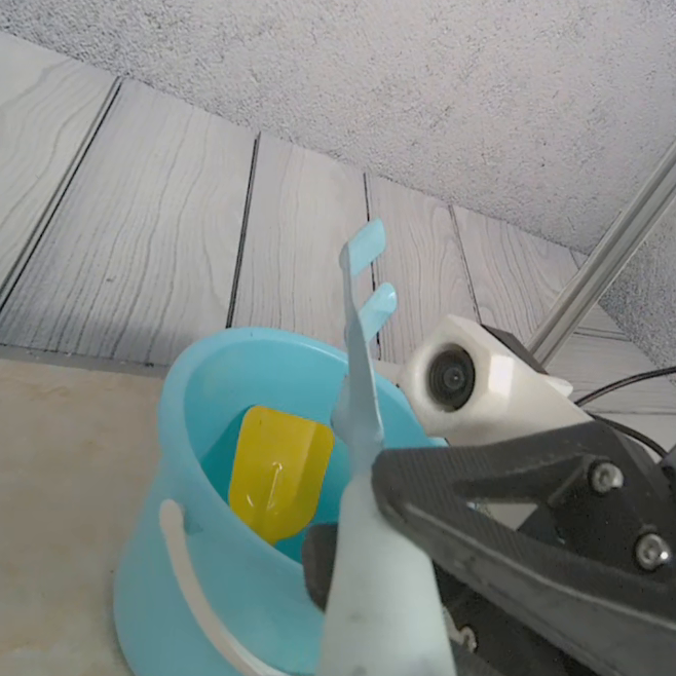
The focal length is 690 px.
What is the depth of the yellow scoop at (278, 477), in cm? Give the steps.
Real size ≈ 6.3 cm
Edge pixels: (234, 466), (320, 489)
Apparent size = √((320 − 234)² + (489 − 466)²) = 89 px
Distance = focal length × real size / apparent size = 690 × 6.3 / 89 = 48.8 cm
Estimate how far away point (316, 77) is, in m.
0.671
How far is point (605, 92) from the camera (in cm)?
80.1
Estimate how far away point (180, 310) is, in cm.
66.9
